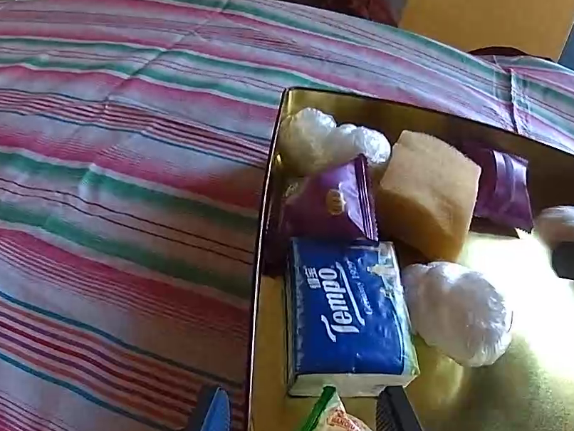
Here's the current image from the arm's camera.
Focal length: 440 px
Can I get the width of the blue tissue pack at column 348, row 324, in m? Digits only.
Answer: 0.053
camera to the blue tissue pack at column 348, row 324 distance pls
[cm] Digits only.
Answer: 18.2
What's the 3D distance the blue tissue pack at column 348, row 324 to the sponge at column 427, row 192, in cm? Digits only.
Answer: 9.1
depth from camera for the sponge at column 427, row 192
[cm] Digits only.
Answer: 22.4
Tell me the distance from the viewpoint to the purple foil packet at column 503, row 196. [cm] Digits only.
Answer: 25.7
